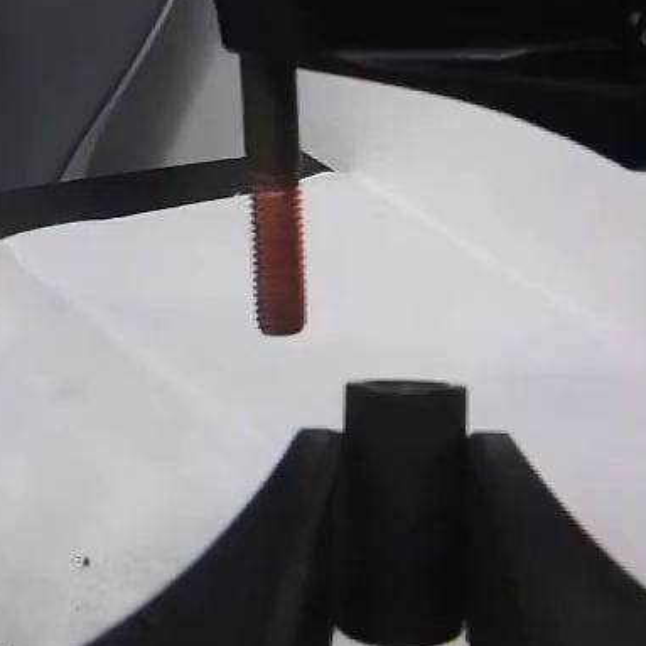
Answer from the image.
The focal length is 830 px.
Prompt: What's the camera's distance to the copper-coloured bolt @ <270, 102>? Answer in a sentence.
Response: I'd estimate 13.3 cm.

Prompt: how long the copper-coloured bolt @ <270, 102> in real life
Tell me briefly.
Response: 4.5 cm or so.

